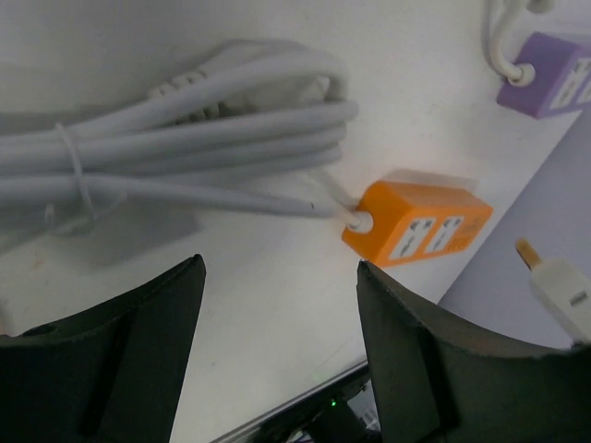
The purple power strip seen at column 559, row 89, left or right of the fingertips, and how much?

right by 18.1 cm

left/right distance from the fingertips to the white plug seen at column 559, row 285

right by 12.1 cm

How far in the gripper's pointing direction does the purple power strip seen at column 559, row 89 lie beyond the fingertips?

14.2 cm

